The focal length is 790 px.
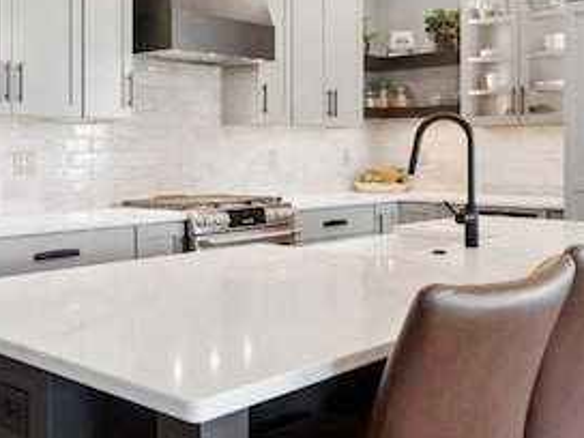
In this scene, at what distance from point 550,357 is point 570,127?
3.20m

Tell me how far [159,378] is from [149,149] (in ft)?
11.1

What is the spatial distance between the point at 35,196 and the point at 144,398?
9.79ft

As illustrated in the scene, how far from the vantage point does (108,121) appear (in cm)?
398

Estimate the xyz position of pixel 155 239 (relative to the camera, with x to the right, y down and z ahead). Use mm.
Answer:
(-629, 90, 3617)

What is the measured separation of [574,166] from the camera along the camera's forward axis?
4465mm

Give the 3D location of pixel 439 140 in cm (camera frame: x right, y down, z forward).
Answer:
(105, -57, 571)

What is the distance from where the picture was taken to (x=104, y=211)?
391cm

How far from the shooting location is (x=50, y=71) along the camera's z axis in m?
3.49

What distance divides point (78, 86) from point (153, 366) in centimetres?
269

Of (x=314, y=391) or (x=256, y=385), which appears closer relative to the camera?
(x=256, y=385)

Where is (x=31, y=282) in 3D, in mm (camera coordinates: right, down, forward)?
(-626, 150, 1878)

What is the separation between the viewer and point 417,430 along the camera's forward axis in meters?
1.18

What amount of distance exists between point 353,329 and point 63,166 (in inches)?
113

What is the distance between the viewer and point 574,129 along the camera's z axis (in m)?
4.44

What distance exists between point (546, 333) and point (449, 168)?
14.6ft

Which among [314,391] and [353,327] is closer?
[353,327]

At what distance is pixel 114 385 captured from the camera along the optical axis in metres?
1.12

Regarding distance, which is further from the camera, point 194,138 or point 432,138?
point 432,138

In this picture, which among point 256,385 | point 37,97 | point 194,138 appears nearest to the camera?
point 256,385

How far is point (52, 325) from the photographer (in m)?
1.43

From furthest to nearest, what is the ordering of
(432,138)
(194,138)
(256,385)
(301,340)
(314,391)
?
(432,138) → (194,138) → (314,391) → (301,340) → (256,385)

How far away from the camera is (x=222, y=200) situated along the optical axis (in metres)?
4.10
